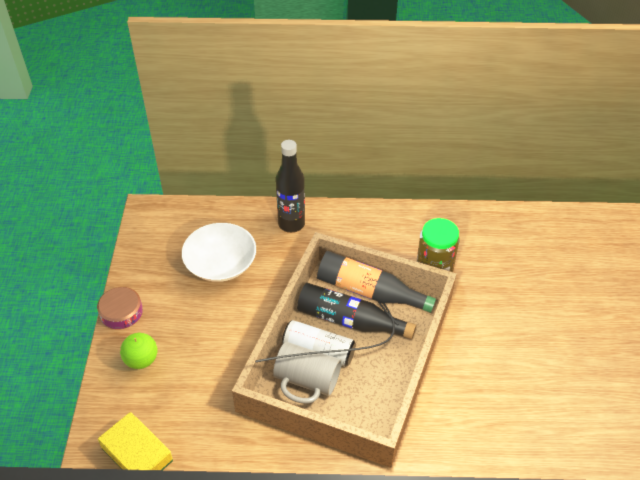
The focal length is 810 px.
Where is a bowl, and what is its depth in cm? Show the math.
Location: (219, 251)
Edges: (182, 252), (255, 252)
Span in the image = 255 − 182 = 73 px
Actual span ≈ 15.1 cm
Depth = focal length × actual span / span in the image = 810 × 15.1 / 73 = 167.5 cm
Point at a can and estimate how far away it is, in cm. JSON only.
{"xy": [319, 340], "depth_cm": 152.3}
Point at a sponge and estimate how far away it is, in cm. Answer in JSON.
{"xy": [134, 446], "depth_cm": 140.1}
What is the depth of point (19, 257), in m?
2.870
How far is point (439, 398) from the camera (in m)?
1.505
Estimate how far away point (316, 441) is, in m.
1.448
